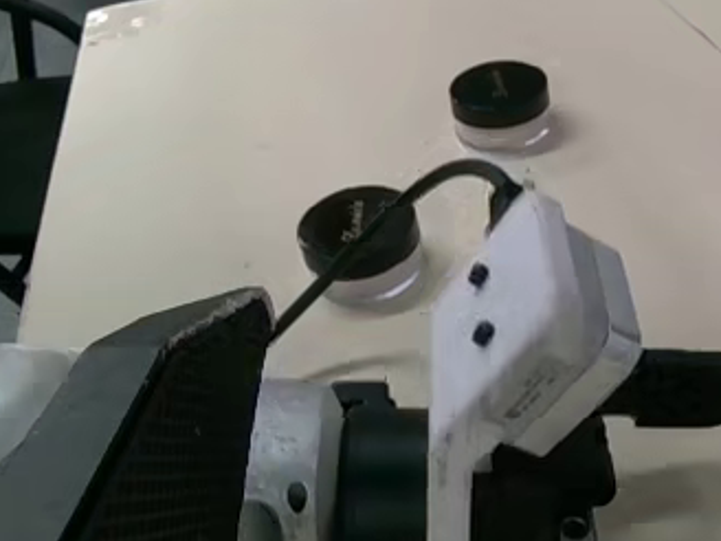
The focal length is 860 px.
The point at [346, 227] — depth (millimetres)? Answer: 384
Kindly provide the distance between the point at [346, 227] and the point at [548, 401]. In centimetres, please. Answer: 20.9
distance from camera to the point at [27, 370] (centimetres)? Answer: 24.8
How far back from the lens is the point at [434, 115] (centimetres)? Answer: 49.3
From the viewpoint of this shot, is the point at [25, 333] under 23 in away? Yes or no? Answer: Yes.
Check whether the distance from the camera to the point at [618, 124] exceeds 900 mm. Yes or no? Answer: No.
